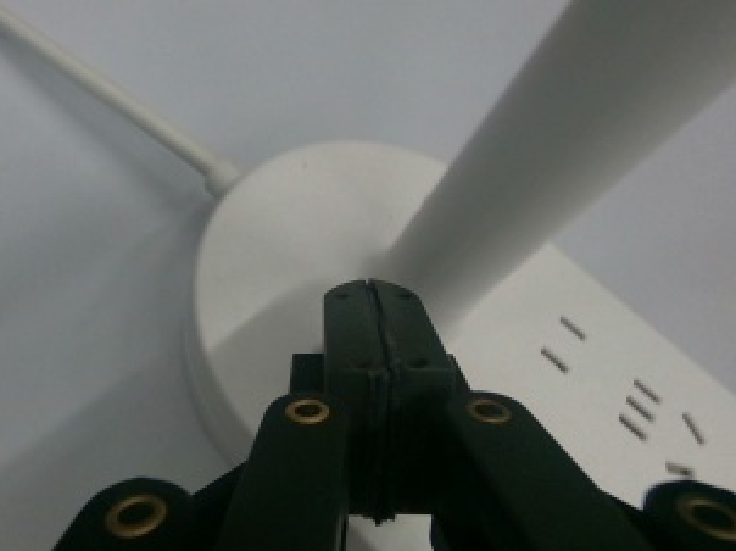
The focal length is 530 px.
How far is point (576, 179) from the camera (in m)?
0.076
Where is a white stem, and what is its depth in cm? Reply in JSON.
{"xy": [634, 62], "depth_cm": 6.1}
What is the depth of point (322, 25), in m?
0.220
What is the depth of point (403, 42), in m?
0.230
